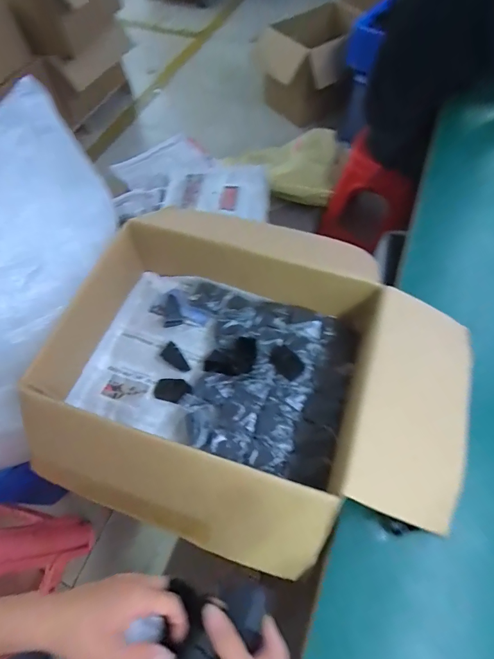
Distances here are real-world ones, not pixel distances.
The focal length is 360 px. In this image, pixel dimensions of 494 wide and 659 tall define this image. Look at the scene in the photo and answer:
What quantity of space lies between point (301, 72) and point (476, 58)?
3.334 feet

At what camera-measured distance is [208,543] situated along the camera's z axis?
54.6 centimetres

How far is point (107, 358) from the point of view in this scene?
74.3cm

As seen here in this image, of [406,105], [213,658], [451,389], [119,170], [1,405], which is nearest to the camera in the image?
[213,658]

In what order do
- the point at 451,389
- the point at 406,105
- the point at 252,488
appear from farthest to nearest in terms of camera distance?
1. the point at 406,105
2. the point at 451,389
3. the point at 252,488

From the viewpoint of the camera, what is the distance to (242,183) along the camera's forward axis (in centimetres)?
121.7

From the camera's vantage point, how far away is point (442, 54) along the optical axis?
41.80 inches

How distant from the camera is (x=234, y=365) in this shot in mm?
701

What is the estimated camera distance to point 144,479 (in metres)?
0.542

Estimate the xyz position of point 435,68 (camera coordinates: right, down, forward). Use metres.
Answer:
(0.575, -0.796, 1.091)

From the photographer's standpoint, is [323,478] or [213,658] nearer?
[213,658]

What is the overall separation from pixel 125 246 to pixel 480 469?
82.5cm

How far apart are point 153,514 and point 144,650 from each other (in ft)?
0.738

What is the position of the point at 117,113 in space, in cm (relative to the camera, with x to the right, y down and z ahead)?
(-77.3, -129.1, 213.8)

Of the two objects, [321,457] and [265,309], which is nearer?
[321,457]

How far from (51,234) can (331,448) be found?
0.582m

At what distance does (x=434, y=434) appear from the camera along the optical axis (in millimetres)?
566

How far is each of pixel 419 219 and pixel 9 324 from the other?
834mm

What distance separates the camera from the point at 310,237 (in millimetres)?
747

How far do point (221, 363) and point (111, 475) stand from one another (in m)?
0.273

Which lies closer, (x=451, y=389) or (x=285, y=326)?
(x=451, y=389)

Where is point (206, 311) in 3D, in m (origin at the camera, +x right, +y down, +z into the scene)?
(-0.090, -0.040, 0.787)

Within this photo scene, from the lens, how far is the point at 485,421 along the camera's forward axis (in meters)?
0.766
